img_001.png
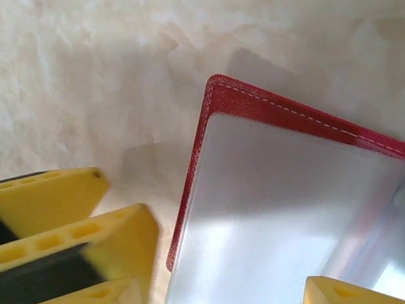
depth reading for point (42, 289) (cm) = 9.3
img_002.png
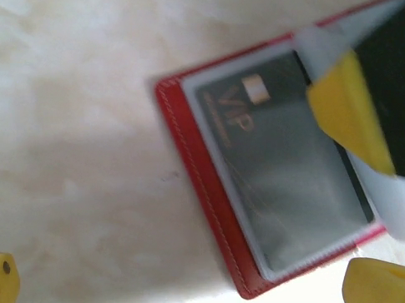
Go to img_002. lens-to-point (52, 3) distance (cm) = 14.3
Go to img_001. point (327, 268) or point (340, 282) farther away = point (327, 268)
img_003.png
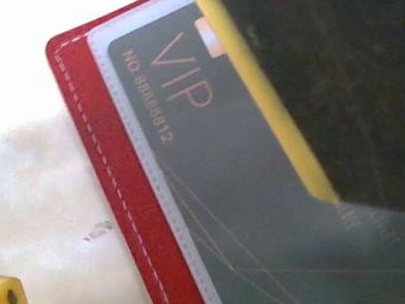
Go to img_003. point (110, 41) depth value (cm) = 12.5
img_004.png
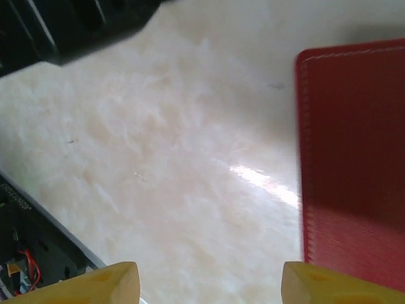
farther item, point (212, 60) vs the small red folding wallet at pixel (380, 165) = point (212, 60)
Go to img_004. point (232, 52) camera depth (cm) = 15.1
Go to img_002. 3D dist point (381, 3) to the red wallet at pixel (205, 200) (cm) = 13.2
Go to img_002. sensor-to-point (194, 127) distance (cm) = 14.7
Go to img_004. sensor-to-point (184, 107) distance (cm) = 17.2
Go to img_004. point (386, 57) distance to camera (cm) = 10.3
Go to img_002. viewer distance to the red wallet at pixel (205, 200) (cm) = 14.7
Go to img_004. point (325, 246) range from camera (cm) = 12.6
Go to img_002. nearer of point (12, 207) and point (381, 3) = point (12, 207)
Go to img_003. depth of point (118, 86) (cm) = 12.3
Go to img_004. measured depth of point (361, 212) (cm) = 11.6
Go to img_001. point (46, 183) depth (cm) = 18.4
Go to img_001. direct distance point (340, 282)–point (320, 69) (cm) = 7.2
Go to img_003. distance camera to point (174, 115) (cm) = 12.0
